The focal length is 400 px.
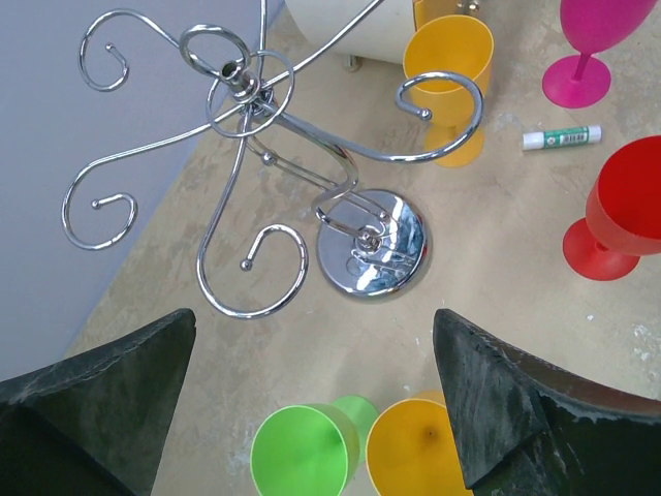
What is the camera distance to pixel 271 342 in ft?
1.74

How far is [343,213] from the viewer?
524 mm

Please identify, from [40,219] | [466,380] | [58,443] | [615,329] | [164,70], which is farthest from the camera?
[164,70]

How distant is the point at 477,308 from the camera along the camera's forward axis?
46.3cm

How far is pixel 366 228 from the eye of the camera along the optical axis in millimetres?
508

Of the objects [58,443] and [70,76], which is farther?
[70,76]

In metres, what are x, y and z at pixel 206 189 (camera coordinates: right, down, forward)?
(-0.204, -0.097, 0.630)

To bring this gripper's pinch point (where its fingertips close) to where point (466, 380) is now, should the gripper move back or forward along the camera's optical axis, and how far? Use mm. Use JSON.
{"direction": "back", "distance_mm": 35}

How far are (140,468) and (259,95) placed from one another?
187mm

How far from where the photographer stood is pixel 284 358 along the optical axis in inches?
20.48

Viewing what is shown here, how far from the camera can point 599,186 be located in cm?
32.0

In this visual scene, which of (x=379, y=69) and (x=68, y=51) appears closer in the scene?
(x=68, y=51)

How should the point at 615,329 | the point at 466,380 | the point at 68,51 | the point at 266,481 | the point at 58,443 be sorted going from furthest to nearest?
the point at 68,51, the point at 615,329, the point at 266,481, the point at 466,380, the point at 58,443

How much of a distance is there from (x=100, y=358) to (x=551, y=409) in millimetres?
98

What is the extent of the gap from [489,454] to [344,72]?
0.60 metres

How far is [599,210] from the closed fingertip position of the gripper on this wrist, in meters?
0.27

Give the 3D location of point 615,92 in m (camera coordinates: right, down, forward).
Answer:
(0.336, -0.191, 0.477)

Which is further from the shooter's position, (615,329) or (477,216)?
(477,216)

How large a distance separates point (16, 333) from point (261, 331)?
1.157 feet

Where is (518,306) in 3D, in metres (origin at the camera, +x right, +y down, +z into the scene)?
(0.207, 0.062, 0.451)

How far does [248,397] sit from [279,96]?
17.69 inches

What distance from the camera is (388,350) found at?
482 mm

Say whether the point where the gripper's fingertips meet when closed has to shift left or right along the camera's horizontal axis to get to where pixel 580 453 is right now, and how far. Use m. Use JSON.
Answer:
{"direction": "right", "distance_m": 0.047}

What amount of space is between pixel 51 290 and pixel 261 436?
1.429 feet

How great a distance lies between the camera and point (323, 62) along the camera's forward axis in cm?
62.3

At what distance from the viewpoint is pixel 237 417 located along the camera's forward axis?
519 mm

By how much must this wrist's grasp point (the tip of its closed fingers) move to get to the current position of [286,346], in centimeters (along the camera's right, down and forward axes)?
(-5.6, 9.9, 37.5)
